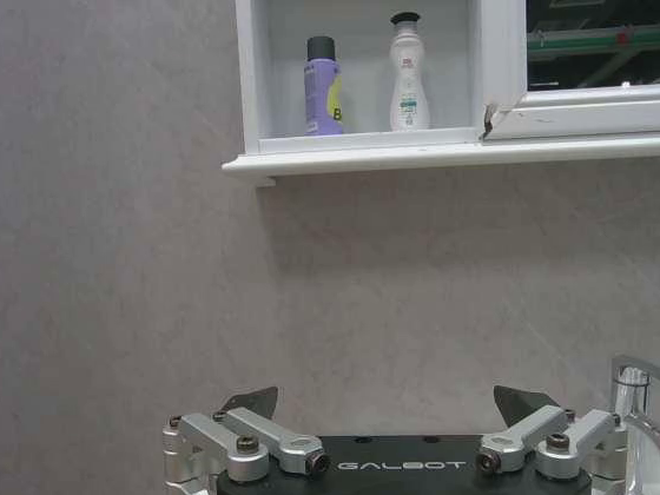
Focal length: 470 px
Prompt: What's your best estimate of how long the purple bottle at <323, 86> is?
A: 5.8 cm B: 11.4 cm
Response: B

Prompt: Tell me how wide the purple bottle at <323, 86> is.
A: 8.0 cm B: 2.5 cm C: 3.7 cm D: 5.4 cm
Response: C

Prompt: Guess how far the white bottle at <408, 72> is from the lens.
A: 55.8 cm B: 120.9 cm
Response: A

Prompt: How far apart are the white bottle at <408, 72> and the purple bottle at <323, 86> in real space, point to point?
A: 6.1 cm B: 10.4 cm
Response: B

